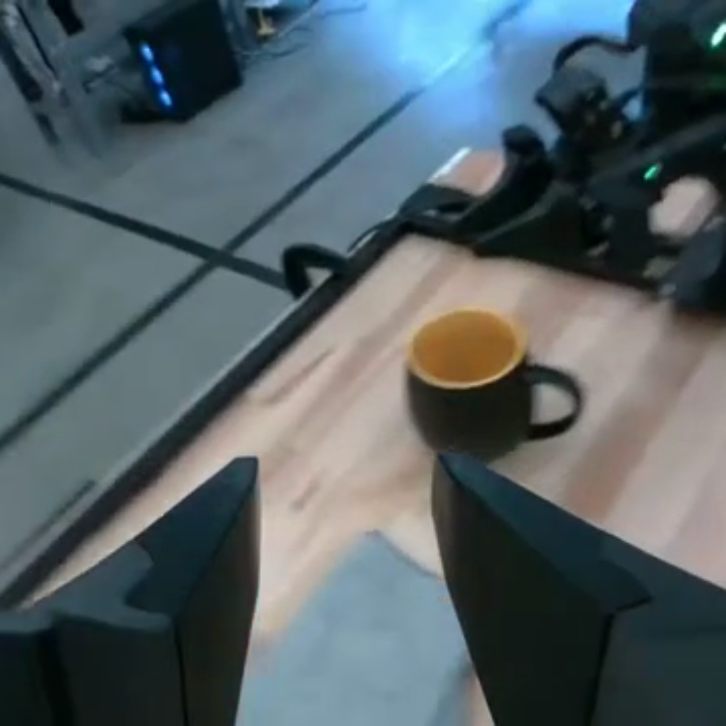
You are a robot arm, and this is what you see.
From the viewpoint of this photo, the dark mug is 0.484 meters away.
The real-world width of the dark mug is close to 0.102 meters.
